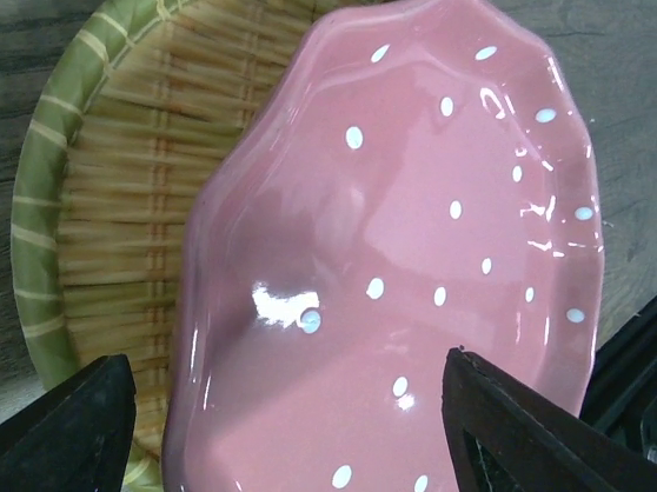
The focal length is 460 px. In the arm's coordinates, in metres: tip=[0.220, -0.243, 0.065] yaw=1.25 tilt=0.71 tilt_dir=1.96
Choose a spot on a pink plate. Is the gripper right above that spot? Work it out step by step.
Pink plate: at (410, 256)
Going straight down, the gripper lands at: (247, 359)
Offset right in the picture ≈ 0.058 m
Offset up in the picture ≈ 0.021 m
Picture right, in the arm's axes = (cos(yaw), sin(yaw)) = (cos(1.25), sin(1.25)) = (0.315, 0.949)
Picture up, in the arm's axes = (-sin(yaw), cos(yaw)) = (-0.949, 0.315)
Move = offset right * picture right + offset up * picture up = 0.058 * (0.315, 0.949) + 0.021 * (-0.949, 0.315) = (-0.002, 0.062) m
Goal = tip + move = (0.220, -0.243) + (-0.002, 0.062) = (0.218, -0.181) m
Distance to move = sqrt((-0.002)^2 + 0.062^2) = 0.062 m
Lined up (within 0.02 m)? 0.062 >= 0.02, so no
